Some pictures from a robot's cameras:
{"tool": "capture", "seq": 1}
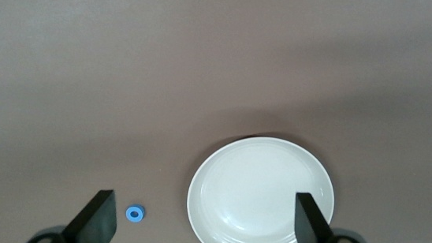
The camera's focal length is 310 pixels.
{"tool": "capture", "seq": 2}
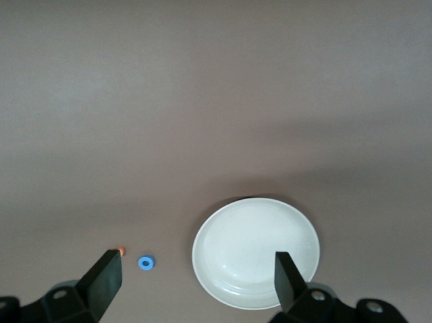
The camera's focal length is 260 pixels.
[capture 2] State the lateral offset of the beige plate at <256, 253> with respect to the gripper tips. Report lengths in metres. 0.076 right
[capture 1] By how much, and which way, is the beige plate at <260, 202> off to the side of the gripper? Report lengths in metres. 0.059 right
